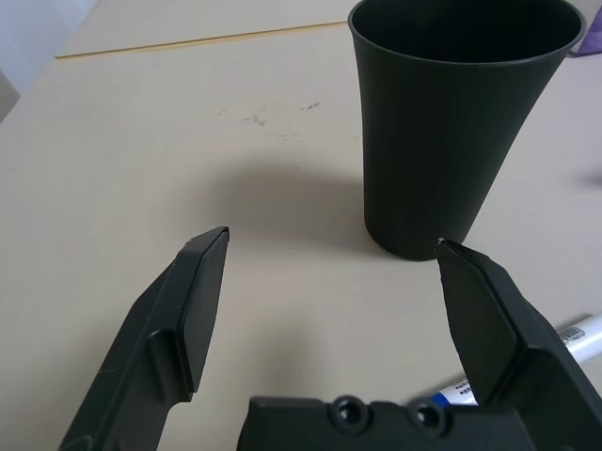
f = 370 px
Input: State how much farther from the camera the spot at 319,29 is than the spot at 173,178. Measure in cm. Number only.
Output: 16.3
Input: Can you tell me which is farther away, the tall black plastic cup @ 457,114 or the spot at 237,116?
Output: spot at 237,116
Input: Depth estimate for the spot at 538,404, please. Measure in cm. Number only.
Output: 7.8
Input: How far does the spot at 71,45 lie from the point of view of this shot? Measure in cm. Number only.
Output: 61.0
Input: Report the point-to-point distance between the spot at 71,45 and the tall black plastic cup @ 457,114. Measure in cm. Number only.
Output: 68.7
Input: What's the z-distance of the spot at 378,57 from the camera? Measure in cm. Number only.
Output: 14.8
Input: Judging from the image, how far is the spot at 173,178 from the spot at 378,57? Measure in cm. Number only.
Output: 24.7
